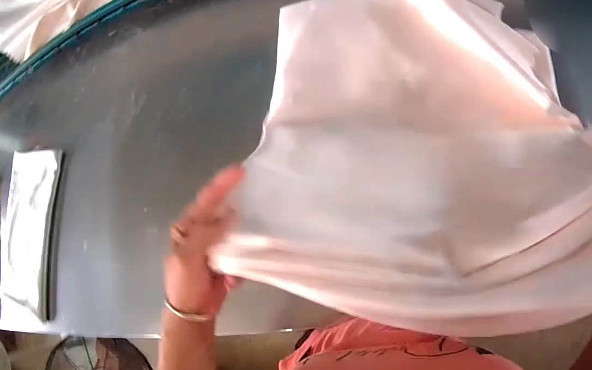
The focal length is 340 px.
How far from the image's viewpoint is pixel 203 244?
268 millimetres

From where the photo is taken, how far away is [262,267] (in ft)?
0.84

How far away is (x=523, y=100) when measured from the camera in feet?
1.43

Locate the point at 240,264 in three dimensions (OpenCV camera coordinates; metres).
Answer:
(-0.045, 0.061, 0.257)

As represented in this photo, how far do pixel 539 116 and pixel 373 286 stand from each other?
40.8 centimetres

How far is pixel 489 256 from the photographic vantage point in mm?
244

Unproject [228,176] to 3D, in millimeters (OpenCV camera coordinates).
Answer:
(-58, -8, 285)

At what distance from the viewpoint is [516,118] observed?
43.2cm

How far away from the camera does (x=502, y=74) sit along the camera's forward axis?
0.46m

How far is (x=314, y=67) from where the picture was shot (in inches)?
21.83

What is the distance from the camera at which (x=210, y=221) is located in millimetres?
273

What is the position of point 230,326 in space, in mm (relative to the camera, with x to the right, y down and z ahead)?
(-256, 510, 1143)

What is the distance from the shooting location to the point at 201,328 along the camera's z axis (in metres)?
0.30
